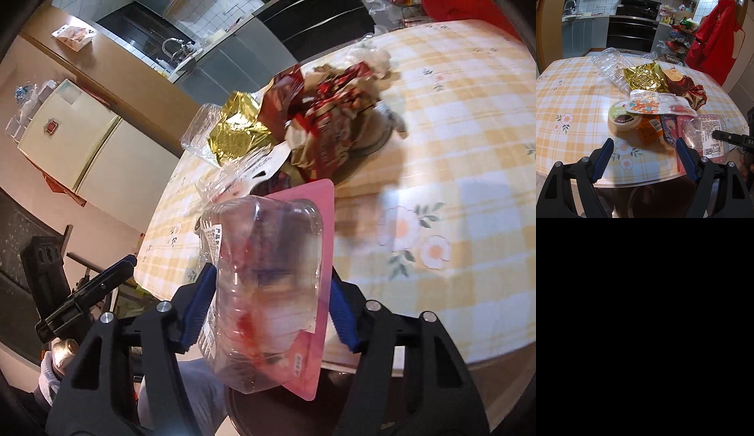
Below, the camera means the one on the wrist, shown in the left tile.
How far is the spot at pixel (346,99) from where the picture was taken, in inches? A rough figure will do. 6 inches
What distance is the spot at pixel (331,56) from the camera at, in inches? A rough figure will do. 14 inches
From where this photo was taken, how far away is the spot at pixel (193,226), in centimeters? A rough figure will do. 38 centimeters
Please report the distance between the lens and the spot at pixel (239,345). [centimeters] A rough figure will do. 9 centimeters
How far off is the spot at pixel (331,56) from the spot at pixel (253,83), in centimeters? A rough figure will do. 154 centimeters
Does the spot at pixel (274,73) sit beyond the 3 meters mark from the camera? Nope
